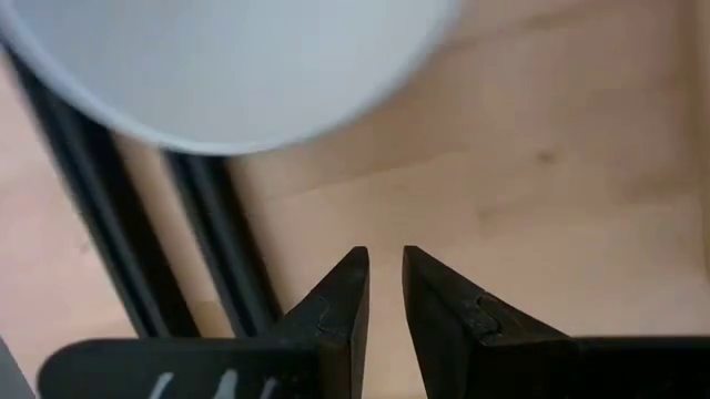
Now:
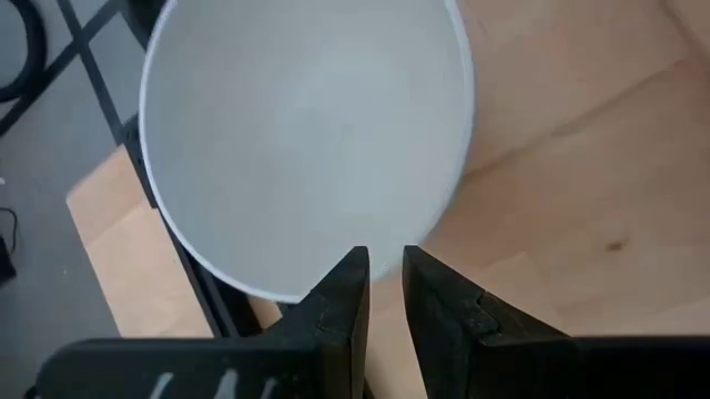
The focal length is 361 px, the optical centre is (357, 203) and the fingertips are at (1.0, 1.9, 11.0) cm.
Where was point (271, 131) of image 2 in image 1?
out of view
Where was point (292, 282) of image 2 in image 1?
[208, 136]
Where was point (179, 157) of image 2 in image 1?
out of view
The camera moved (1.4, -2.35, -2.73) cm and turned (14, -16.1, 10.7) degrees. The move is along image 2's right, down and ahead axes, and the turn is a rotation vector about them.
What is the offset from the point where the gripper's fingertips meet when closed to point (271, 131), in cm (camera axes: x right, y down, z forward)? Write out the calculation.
Same point in image 1: out of view, so can't triangulate
Depth by eye ≈ 20.0 cm
Right of the camera = (x − centre x) × depth ÷ focal length = (271 − 357) × 20.0 ÷ 361 = -4.8 cm
Down from the camera = (y − centre y) × depth ÷ focal length = (131 − 203) × 20.0 ÷ 361 = -4.0 cm
Offset = (right, down, depth) − fingertips = (-4.8, -4.0, 20.0) − (1.0, 1.9, 11.0) = (-5.8, -5.9, 9.0) cm
Would the fingertips close on that exact spot? no
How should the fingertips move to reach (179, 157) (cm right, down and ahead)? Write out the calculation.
Same point in image 1: out of view, so can't triangulate
Depth by eye ≈ 17.6 cm
Right of the camera = (x − centre x) × depth ÷ focal length = (179 − 357) × 17.6 ÷ 361 = -8.7 cm
Down from the camera = (y − centre y) × depth ÷ focal length = (157 − 203) × 17.6 ÷ 361 = -2.2 cm
Offset = (right, down, depth) − fingertips = (-8.7, -2.2, 17.6) − (1.0, 1.9, 11.0) = (-9.7, -4.1, 6.6) cm
Would the fingertips close on that exact spot? no
